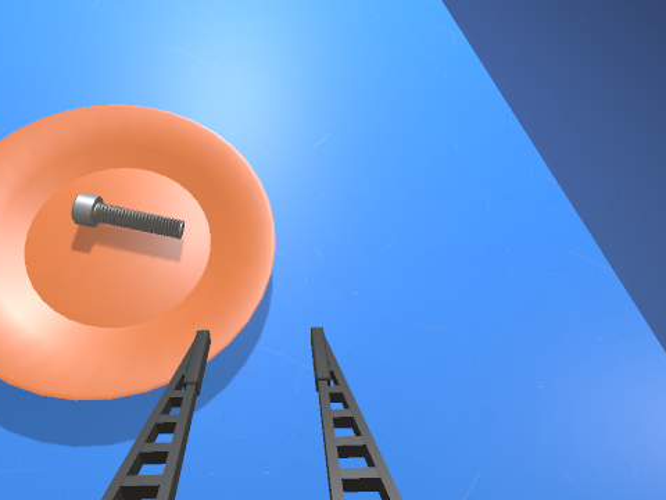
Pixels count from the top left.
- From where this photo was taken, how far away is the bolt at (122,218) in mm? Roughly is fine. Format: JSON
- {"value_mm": 305}
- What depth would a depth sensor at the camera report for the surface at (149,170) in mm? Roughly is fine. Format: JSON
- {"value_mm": 346}
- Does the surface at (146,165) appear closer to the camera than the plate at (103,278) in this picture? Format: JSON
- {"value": false}
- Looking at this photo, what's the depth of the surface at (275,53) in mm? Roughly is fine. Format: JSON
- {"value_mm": 445}
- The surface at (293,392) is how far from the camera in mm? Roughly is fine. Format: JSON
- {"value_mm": 310}
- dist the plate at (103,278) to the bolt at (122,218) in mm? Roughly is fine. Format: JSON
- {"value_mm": 47}
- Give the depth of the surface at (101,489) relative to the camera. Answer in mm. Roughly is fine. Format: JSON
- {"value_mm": 253}
